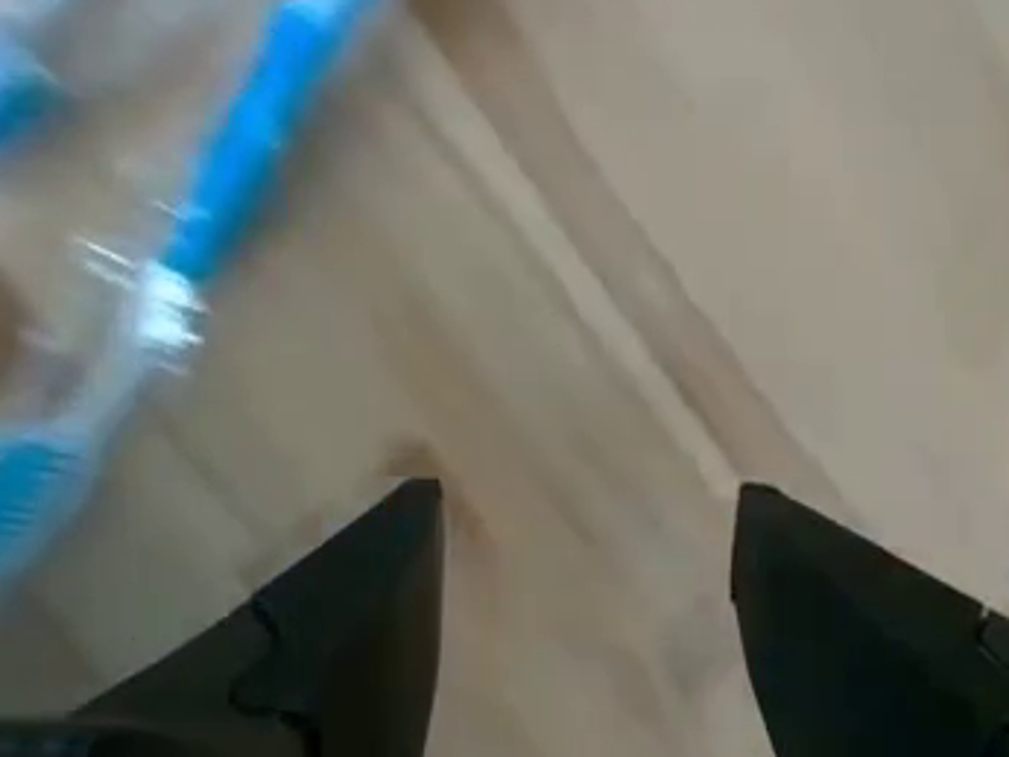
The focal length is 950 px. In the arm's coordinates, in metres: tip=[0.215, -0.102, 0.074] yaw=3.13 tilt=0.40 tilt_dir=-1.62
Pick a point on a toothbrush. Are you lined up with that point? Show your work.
Toothbrush: pixel (36, 457)
Going straight down, the gripper lands at: (565, 496)
Error right in the image ~ -0.095 m
Error up in the image ~ 0.008 m
Image right, in the arm's axes = (cos(yaw), sin(yaw)) = (cos(3.13), sin(3.13)) = (-1.000, 0.012)
Image up, in the arm's axes = (-sin(yaw), cos(yaw)) = (-0.012, -1.000)
Move = error right * image right + error up * image up = -0.095 * (-1.000, 0.012) + 0.008 * (-0.012, -1.000) = (0.095, -0.009) m
Target = tip + move = (0.215, -0.102) + (0.095, -0.009) = (0.310, -0.111) m
Length of the move = sqrt(0.095**2 + (-0.009)**2) = 0.095 m
Lined up (within 0.02 m)? 0.095 >= 0.02, so no
